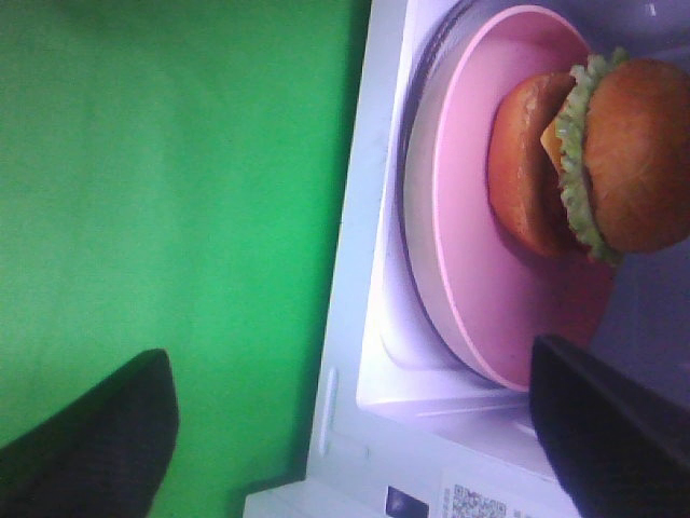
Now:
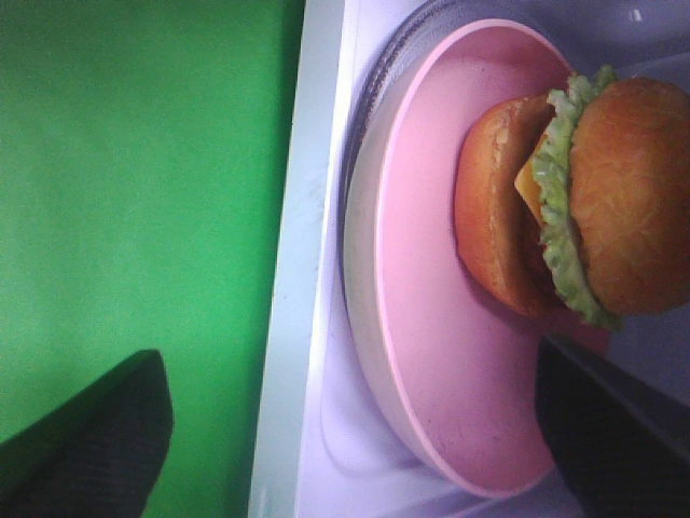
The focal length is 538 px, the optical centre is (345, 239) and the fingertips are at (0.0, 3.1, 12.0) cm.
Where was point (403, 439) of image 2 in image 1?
[447, 342]
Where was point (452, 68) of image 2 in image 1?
[493, 46]
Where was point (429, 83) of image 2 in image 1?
[474, 58]
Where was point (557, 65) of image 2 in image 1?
[579, 46]
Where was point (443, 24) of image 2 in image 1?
[487, 8]
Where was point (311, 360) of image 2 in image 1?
[373, 271]
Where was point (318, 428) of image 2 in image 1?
[377, 325]
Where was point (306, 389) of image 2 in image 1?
[369, 292]
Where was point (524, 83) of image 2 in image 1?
[551, 60]
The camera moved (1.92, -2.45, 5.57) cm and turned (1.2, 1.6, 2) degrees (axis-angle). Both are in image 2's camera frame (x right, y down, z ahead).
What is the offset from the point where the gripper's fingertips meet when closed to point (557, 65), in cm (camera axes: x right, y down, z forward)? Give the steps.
Same point in image 1: (579, 46)
Lens distortion: small, but the point shifts too little to triangulate reliably
Depth by eye ≈ 26.7 cm
Right of the camera ≈ 10.4 cm
Down from the camera ≈ -8.5 cm
Offset = (right, down, depth) - fingertips = (10.4, -8.5, 26.7) - (0.0, 3.1, 12.0) = (10.4, -11.6, 14.7) cm
Between the fingers? no
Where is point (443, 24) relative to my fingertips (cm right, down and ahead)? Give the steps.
Same point in image 1: (487, 8)
Lens distortion: small, but the point shifts too little to triangulate reliably
Depth by eye ≈ 23.5 cm
Right of the camera = (x - centre x) × depth / focal length = (443 - 345) × 23.5 / 538 = 4.3 cm
Down from the camera = (y - centre y) × depth / focal length = (24 - 239) × 23.5 / 538 = -9.4 cm
Offset = (right, down, depth) - fingertips = (4.3, -9.4, 23.5) - (0.0, 3.1, 12.0) = (4.3, -12.5, 11.5) cm
Between the fingers? no
